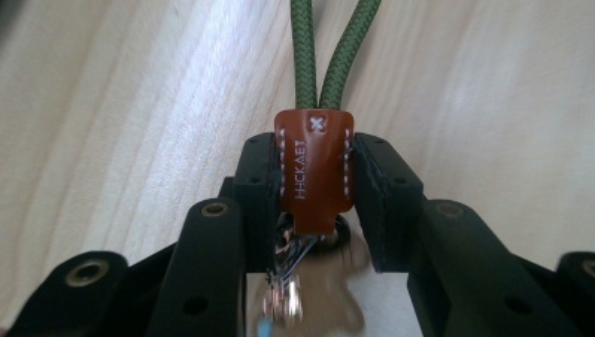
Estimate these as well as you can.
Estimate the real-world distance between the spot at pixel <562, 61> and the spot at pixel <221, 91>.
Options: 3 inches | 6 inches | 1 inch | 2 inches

6 inches

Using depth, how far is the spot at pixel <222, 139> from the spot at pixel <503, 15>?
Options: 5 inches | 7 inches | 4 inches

5 inches

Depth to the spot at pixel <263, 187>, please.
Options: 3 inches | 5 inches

3 inches

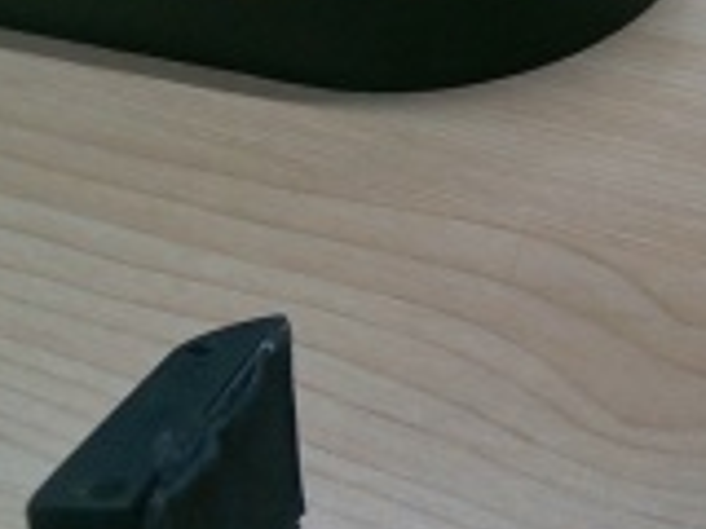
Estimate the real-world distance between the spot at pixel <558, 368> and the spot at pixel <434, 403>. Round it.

1 inch

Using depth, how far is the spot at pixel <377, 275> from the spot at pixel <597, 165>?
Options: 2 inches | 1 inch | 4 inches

2 inches

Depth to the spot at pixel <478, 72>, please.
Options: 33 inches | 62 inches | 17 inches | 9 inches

9 inches

